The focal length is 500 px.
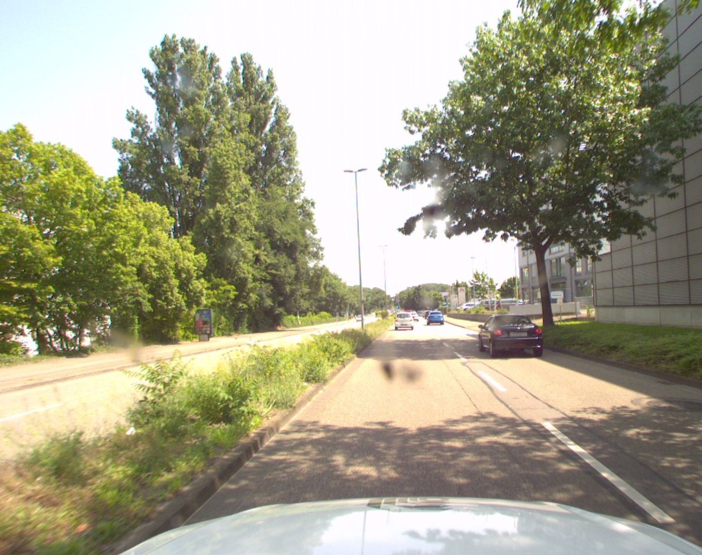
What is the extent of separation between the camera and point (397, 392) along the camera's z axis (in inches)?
364

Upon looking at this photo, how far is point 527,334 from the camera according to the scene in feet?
47.8

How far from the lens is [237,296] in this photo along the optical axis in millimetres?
46797

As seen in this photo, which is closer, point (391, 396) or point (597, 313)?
point (391, 396)

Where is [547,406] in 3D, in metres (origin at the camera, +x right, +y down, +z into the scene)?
(3.08, 1.98, 7.43)

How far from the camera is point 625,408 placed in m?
6.96

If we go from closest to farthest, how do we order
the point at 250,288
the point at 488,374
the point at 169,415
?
the point at 169,415
the point at 488,374
the point at 250,288

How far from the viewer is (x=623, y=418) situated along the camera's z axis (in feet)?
20.9

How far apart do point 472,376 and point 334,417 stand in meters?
4.95

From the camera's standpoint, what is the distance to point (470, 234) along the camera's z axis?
22.2 meters

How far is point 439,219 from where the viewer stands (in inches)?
838

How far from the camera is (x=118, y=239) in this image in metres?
25.7

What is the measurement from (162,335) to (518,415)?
32.2 metres

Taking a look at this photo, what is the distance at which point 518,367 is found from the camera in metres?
12.6

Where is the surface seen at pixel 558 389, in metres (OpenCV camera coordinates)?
(3.91, 2.07, 8.92)

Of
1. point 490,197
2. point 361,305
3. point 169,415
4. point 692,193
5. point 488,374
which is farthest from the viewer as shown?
point 361,305

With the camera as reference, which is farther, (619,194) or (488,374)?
(619,194)

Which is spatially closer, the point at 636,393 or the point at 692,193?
the point at 636,393

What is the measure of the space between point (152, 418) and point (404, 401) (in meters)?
3.91

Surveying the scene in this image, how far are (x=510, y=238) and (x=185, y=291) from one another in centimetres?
2255

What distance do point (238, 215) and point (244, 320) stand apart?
1055cm

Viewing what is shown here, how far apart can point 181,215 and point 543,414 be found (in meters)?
48.5

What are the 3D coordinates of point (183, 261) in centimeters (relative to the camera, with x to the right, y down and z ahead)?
(-1090, -95, 3471)
